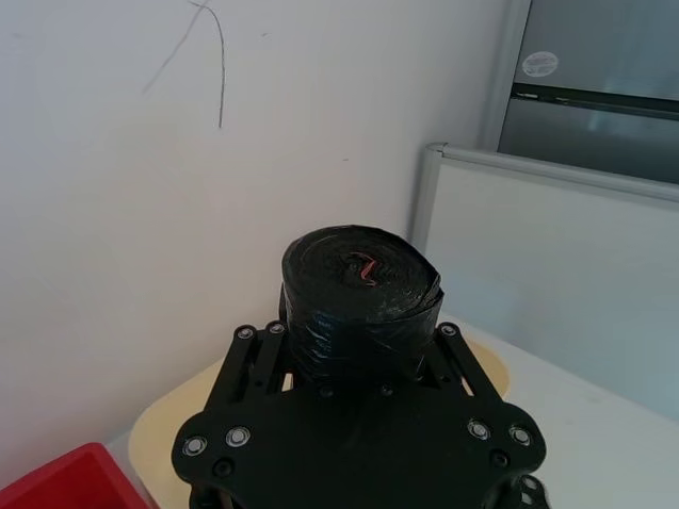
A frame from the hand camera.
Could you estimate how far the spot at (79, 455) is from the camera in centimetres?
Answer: 37.3 cm
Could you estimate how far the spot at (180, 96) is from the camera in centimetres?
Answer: 37.7 cm
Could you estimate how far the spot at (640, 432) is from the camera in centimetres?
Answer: 59.4 cm
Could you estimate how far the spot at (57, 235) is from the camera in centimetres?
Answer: 34.1 cm
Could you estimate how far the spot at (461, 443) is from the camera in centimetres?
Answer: 10.6 cm
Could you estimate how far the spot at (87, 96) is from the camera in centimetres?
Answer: 32.4 cm
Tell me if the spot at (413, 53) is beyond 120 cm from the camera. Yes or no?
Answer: no
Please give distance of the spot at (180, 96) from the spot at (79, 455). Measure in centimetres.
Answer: 33.7 cm
